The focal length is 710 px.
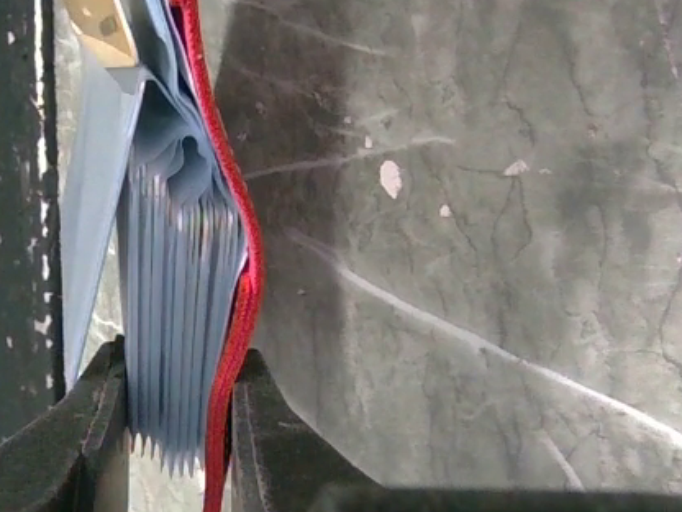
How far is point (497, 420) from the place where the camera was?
0.158 meters

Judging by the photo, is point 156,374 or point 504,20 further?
point 504,20

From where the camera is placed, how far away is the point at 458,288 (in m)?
0.161

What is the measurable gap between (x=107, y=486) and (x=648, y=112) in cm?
11.5

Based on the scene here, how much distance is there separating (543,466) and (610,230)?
0.049 m

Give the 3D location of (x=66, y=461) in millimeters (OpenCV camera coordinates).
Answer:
(-32, 24, 79)

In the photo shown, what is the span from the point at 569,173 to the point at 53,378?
0.192m

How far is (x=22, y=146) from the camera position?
0.255 metres

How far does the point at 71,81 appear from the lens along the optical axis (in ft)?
0.772

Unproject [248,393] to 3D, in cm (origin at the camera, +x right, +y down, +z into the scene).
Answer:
(-1.5, 2.1, 11.1)

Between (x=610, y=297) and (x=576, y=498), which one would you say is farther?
(x=610, y=297)

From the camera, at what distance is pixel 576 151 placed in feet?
0.482

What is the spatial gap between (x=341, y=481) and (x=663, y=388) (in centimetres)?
8.6

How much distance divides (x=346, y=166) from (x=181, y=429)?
0.081 metres

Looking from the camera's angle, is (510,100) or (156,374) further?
(510,100)

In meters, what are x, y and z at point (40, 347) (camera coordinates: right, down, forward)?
(-0.114, 0.035, 0.255)

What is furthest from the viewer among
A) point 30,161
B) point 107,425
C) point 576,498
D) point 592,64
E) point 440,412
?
point 30,161

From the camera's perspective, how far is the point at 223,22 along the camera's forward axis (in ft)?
0.641

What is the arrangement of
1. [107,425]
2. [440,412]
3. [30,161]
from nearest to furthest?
[107,425]
[440,412]
[30,161]

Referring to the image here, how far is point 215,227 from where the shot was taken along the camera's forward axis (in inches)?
4.42

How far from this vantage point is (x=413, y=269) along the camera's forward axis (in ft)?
0.547

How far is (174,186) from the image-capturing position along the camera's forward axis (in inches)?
4.47
